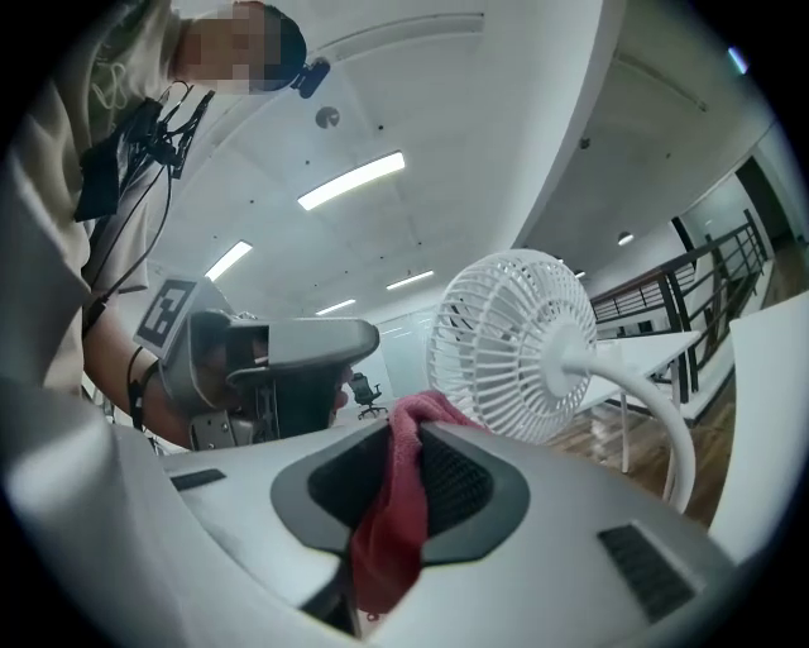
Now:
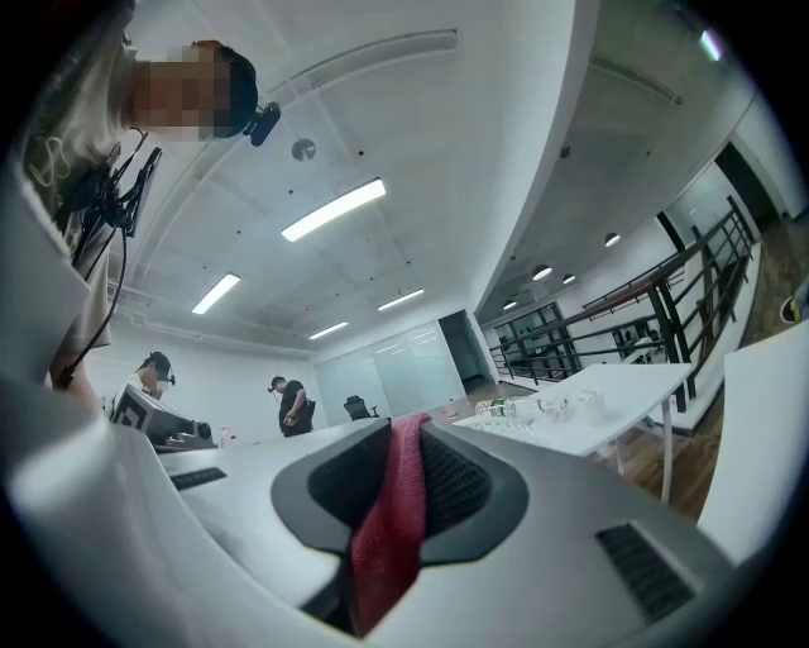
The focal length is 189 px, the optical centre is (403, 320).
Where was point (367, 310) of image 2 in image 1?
[375, 289]
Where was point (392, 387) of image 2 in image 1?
[395, 370]
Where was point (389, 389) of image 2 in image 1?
[392, 370]
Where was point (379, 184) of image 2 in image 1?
[399, 157]
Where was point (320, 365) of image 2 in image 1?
hidden
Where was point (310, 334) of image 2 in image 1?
[317, 310]
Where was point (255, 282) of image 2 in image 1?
[266, 253]
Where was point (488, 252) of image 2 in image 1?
[502, 236]
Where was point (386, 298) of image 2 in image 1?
[395, 277]
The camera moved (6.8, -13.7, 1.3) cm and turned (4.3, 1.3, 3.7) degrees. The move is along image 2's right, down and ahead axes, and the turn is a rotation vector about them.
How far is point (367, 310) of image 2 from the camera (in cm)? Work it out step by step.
Same point in image 1: (375, 289)
Lens distortion: small
With the camera's turn undone = (375, 289) rotated by (-4.3, -1.3, -3.7) degrees = (369, 305)
Disparity in y = 305 - 310 = -5 px, too small to triangulate
Depth: about 582.8 cm
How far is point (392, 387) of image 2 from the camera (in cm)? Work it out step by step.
Same point in image 1: (395, 370)
Lens distortion: small
With the camera's turn undone = (395, 370) rotated by (-4.3, -1.3, -3.7) degrees = (394, 386)
Disparity in x = 394 - 392 = 2 px, too small to triangulate
Depth: about 516.0 cm
